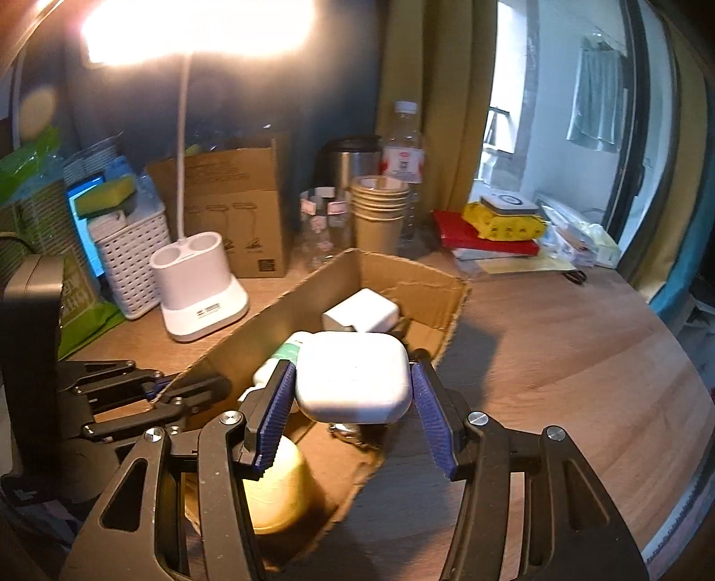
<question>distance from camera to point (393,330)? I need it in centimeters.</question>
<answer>Point (393,330) sits about 26.6 cm away.</answer>
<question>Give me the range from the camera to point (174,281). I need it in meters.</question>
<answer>About 0.257 m from the camera.</answer>
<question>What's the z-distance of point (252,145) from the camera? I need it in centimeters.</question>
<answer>31.8 cm from the camera.</answer>
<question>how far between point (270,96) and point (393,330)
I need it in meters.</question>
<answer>About 0.340 m, straight-line.</answer>
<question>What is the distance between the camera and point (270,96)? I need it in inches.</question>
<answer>I'd say 11.5 in.</answer>
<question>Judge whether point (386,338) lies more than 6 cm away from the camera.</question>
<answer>yes</answer>
